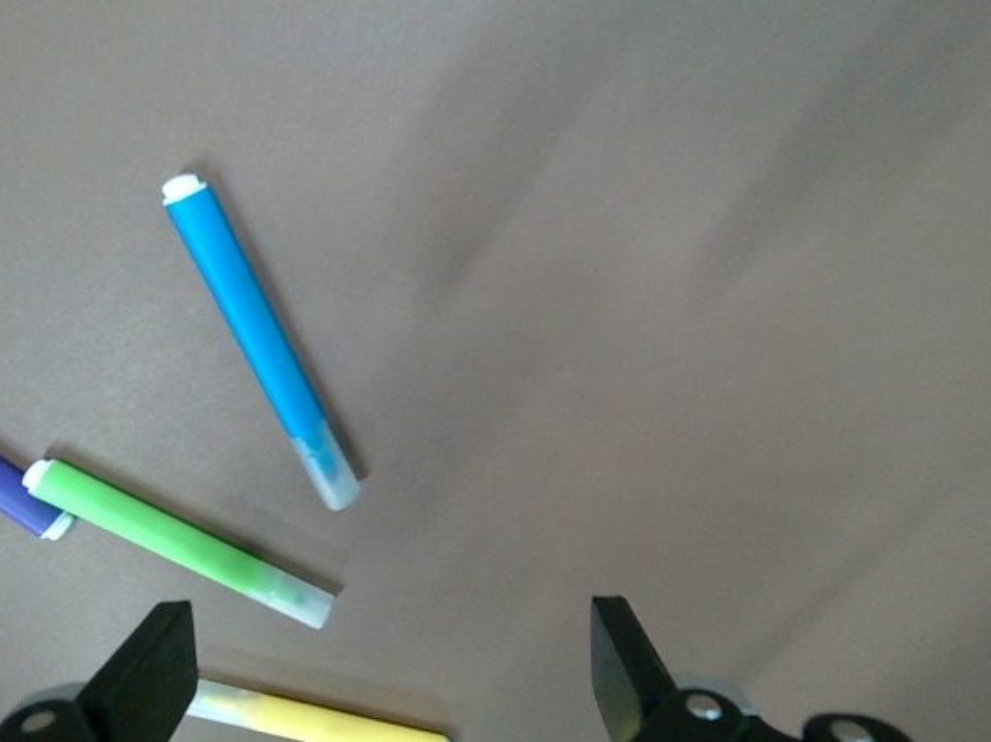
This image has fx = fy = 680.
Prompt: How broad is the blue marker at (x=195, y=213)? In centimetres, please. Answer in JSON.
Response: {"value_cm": 1.4}

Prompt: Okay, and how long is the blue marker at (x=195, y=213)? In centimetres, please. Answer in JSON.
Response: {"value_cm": 13.7}

